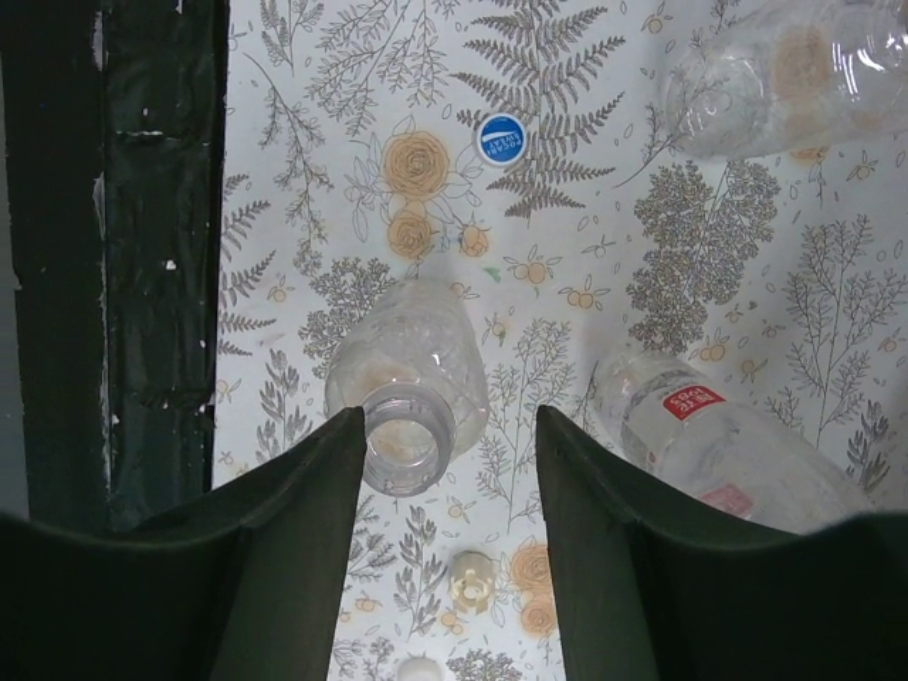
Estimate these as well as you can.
Advising a photographer using on-camera flash on two matching objects: which risks being underexposed, the small red label located at <691, 397> or the bottle located at <407, 362>?
the small red label
From the camera's view, would pushing the small red label located at <691, 397> on its left side make it slide toward the bottle located at <407, 362>?
no
If the small red label located at <691, 397> is nudged a bit to the right in the camera view, does the horizontal gap between it and the bottle located at <407, 362> shrink?
no
If a flash went off at the camera, which object would its light reach first, the small red label located at <691, 397> or the bottle located at <407, 362>?
the bottle
